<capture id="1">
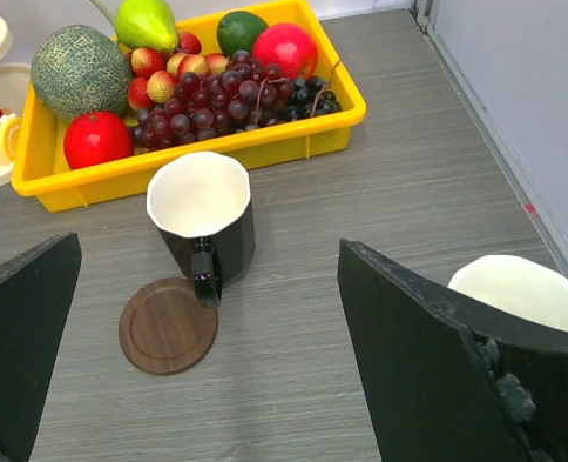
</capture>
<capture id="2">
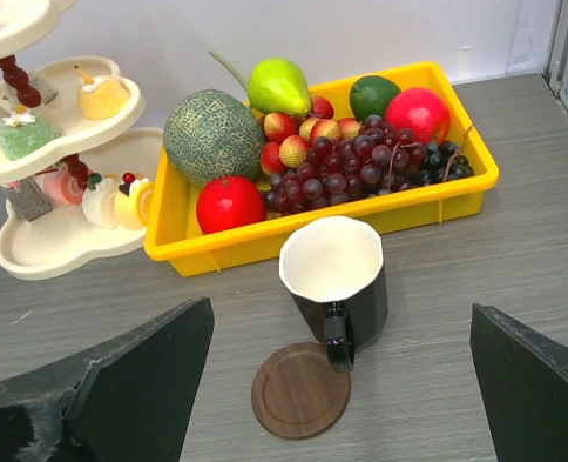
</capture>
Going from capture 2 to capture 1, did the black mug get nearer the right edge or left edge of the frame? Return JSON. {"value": "left edge"}
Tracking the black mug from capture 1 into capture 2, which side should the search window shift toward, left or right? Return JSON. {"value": "right"}
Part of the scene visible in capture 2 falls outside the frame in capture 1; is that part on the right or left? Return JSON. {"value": "left"}
